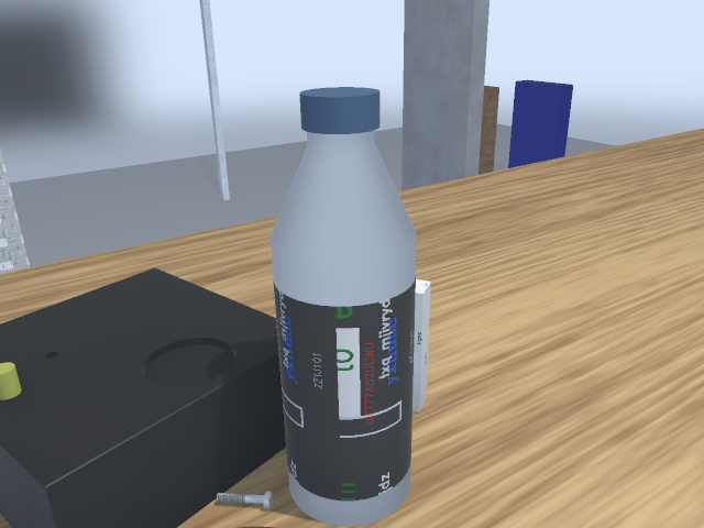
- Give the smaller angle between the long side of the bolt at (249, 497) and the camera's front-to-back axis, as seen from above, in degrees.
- 84 degrees.
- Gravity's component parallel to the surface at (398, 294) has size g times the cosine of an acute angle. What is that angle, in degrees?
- 1 degree.
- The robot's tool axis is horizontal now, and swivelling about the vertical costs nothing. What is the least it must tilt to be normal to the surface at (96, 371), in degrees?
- 90 degrees.
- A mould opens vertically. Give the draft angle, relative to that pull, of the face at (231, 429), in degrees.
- 0 degrees.
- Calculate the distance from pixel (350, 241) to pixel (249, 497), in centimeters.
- 14 centimeters.
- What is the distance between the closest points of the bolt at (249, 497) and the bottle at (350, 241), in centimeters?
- 1 centimeter.
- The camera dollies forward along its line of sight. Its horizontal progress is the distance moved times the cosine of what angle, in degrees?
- 23 degrees.
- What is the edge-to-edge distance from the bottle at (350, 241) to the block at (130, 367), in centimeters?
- 1 centimeter.
